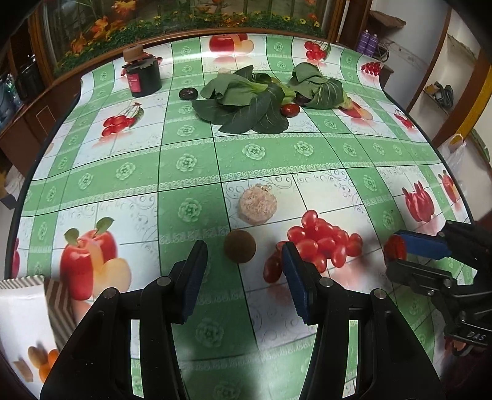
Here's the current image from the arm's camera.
If the small brown round fruit at x=239, y=246 were picked up and set down right beside the dark wrinkled fruit at x=187, y=93, would it have moved mostly toward the camera or away from the camera?
(A) toward the camera
(B) away from the camera
Answer: B
If the gripper always grabs whichever remaining object is closest to the camera, would it grab the dark wrinkled fruit at x=187, y=93 earlier than the small brown round fruit at x=239, y=246?
(A) yes
(B) no
Answer: B
